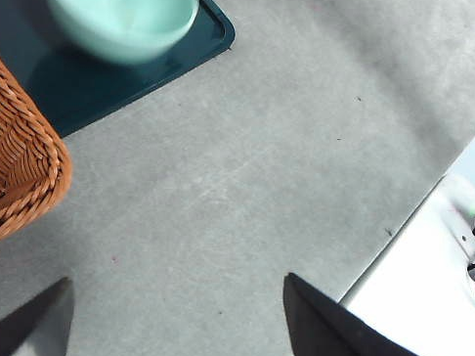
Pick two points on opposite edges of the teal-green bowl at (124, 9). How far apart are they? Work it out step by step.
True size ~ 12.1 cm
Edges: (49, 5), (197, 5)
Size in the image = 197 - 49 = 148 px
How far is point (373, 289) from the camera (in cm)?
41.2
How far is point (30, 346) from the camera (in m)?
0.094
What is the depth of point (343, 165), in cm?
46.3
